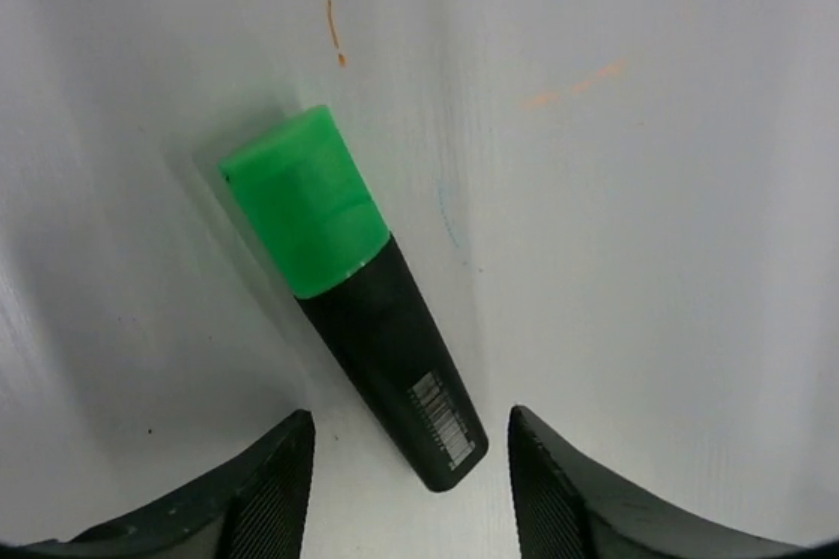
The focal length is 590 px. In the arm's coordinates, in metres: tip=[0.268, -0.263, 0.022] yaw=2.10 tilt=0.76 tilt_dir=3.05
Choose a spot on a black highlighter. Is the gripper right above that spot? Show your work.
Black highlighter: pixel (402, 378)
Going straight down, the gripper lands at: (402, 416)
Gap right in the image ~ 0.000 m
Gap up in the image ~ 0.012 m
Image right, in the arm's axes = (cos(yaw), sin(yaw)) = (cos(2.10), sin(2.10)) = (-0.505, 0.863)
Image up, in the arm's axes = (-sin(yaw), cos(yaw)) = (-0.863, -0.505)
Move = gap right * image right + gap up * image up = 0.000 * (-0.505, 0.863) + 0.012 * (-0.863, -0.505) = (-0.010, -0.006) m
Target = tip + move = (0.268, -0.263) + (-0.010, -0.006) = (0.258, -0.269) m
Length of the move = sqrt((-0.010)**2 + (-0.006)**2) = 0.012 m
Lined up (within 0.02 m)? 0.012 < 0.02, so yes
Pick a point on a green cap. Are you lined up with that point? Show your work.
Green cap: pixel (307, 195)
Going straight down, the gripper lands at: (402, 416)
Gap right in the image ~ -0.023 m
Gap up in the image ~ 0.056 m
Image right, in the arm's axes = (cos(yaw), sin(yaw)) = (cos(2.10), sin(2.10)) = (-0.505, 0.863)
Image up, in the arm's axes = (-sin(yaw), cos(yaw)) = (-0.863, -0.505)
Move = gap right * image right + gap up * image up = -0.023 * (-0.505, 0.863) + 0.056 * (-0.863, -0.505) = (-0.037, -0.048) m
Target = tip + move = (0.268, -0.263) + (-0.037, -0.048) = (0.231, -0.311) m
Length of the move = sqrt((-0.037)**2 + (-0.048)**2) = 0.061 m
Lined up (within 0.02 m)? 0.061 >= 0.02, so no
